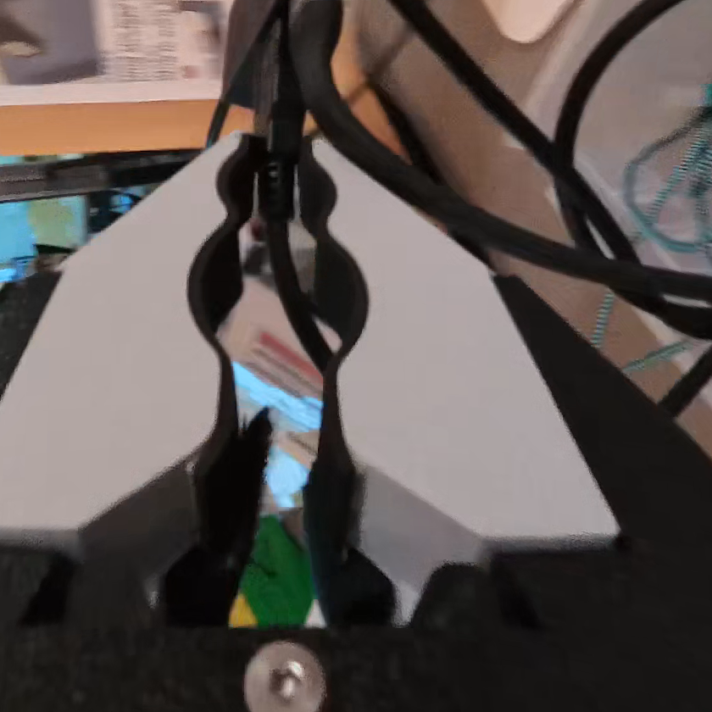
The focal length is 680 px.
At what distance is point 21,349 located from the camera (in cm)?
8.0

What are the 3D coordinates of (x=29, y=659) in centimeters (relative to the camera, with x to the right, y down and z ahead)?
(-2.5, 2.2, 5.4)

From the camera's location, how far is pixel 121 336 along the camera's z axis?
83 millimetres

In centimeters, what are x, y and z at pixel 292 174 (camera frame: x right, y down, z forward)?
(-1.3, -3.6, 12.9)

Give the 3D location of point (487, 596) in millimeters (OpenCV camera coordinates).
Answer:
(10, 19, 66)

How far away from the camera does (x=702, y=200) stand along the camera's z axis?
14.37 inches

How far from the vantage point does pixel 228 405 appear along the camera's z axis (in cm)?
7.8

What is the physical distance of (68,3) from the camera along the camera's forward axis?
0.967 ft

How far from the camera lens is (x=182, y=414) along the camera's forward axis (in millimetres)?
76

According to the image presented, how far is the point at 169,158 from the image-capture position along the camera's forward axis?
2613mm

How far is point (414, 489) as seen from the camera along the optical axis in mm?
72

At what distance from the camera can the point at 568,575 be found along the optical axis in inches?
2.71
